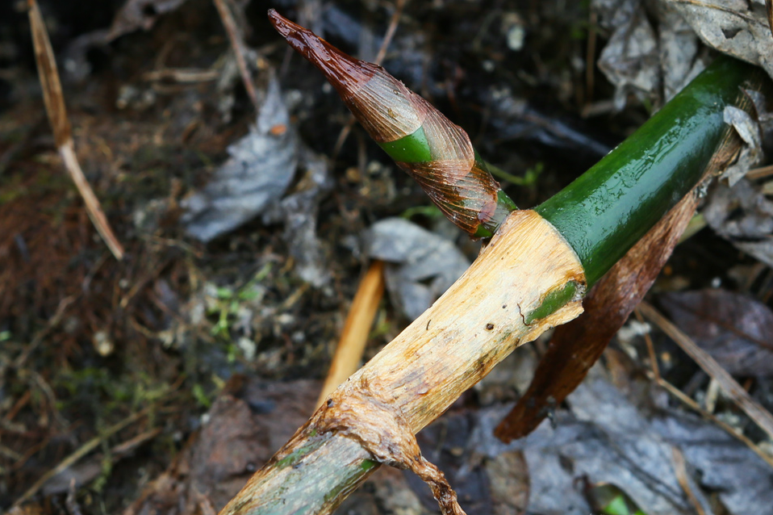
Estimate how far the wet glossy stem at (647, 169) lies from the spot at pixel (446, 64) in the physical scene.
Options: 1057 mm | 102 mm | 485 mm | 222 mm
102 mm
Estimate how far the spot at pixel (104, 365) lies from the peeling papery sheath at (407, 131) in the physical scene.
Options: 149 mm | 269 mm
149 mm
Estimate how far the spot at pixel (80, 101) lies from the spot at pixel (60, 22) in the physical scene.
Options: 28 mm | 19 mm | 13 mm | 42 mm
42 mm
